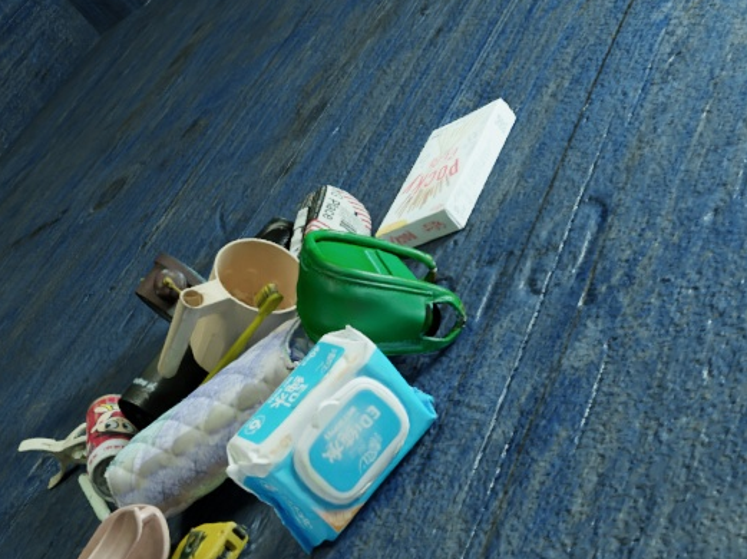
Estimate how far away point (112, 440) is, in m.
1.216
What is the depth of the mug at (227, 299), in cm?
114.1
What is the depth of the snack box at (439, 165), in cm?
117.7
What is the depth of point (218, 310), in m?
1.223
